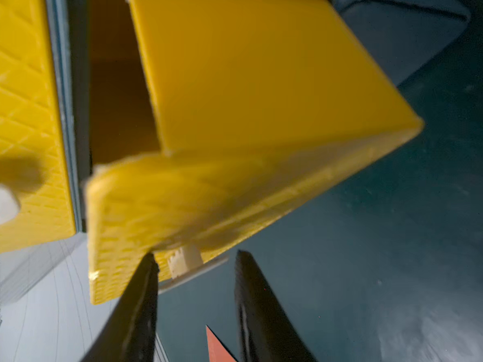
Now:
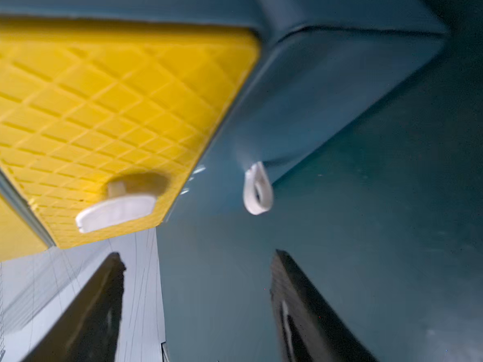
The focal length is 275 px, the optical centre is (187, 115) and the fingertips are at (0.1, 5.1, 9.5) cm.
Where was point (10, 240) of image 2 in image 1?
[46, 219]
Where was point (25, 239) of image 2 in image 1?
[60, 219]
